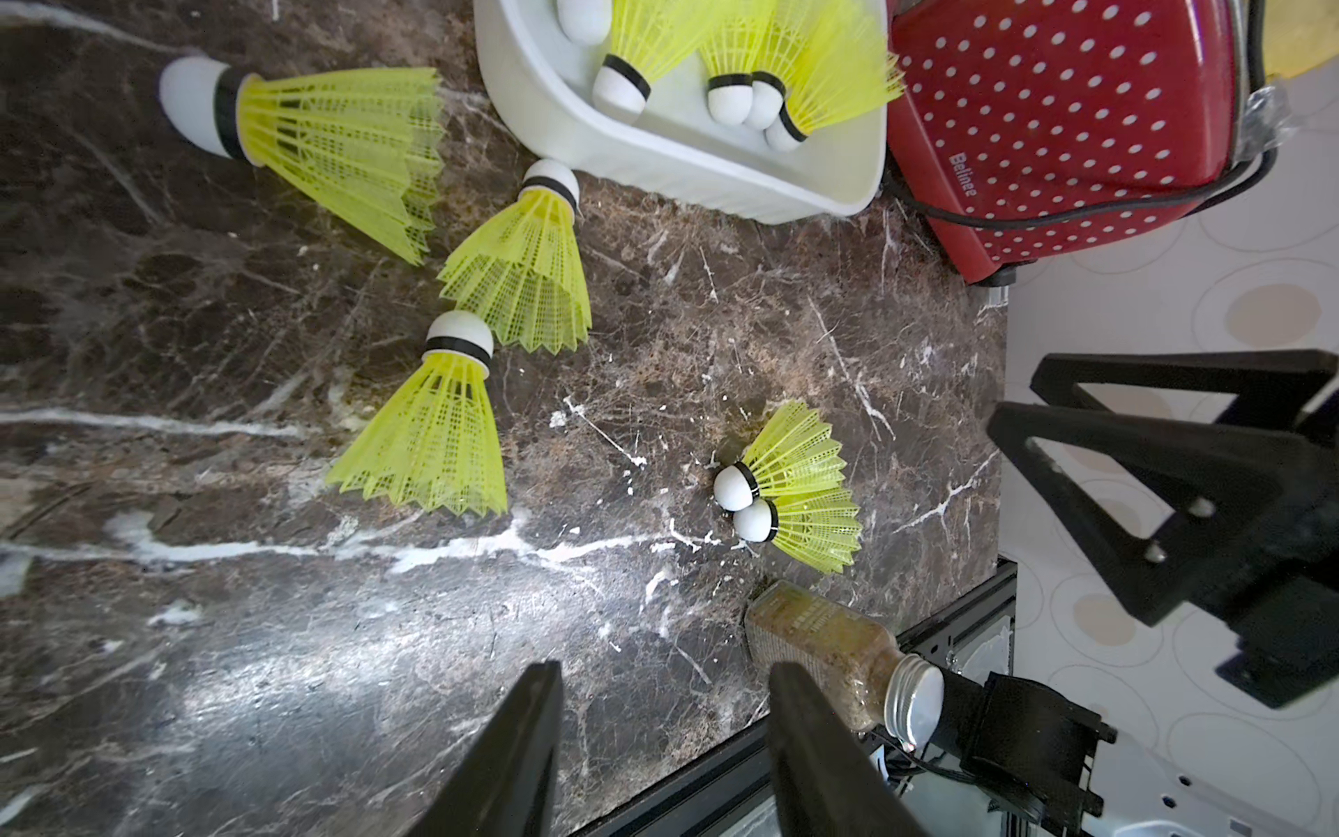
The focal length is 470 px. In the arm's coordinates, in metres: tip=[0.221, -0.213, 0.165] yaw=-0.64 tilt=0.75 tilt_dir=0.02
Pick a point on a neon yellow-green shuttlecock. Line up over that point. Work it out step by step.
Neon yellow-green shuttlecock: at (425, 457)
Where the gripper would land: (465, 523)
Gap right in the image ~ -0.026 m
Gap up in the image ~ 0.035 m
Image right, in the arm's axes = (cos(yaw), sin(yaw)) = (cos(-0.64), sin(-0.64)) = (0.802, -0.597)
Image up, in the arm's axes = (-sin(yaw), cos(yaw)) = (0.597, 0.802)
Move = gap right * image right + gap up * image up = -0.026 * (0.802, -0.597) + 0.035 * (0.597, 0.802) = (0.000, 0.044) m
Target = tip + move = (0.221, -0.213) + (0.000, 0.044) = (0.221, -0.169) m
Distance to move = sqrt(0.000**2 + 0.044**2) = 0.044 m
Lined up already (within 0.02 m)? 0.044 >= 0.02, so no
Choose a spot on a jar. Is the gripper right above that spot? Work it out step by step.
Jar: at (881, 687)
Where the gripper would land: (465, 523)
Gap right in the image ~ 0.197 m
Gap up in the image ~ -0.097 m
Image right, in the arm's axes = (cos(yaw), sin(yaw)) = (cos(-0.64), sin(-0.64)) = (0.802, -0.597)
Image up, in the arm's axes = (-sin(yaw), cos(yaw)) = (0.597, 0.802)
Move = gap right * image right + gap up * image up = 0.197 * (0.802, -0.597) + (-0.097) * (0.597, 0.802) = (0.100, -0.195) m
Target = tip + move = (0.221, -0.213) + (0.100, -0.195) = (0.321, -0.408) m
Distance to move = sqrt(0.100**2 + (-0.195)**2) = 0.219 m
Lined up (within 0.02 m)? 0.219 >= 0.02, so no
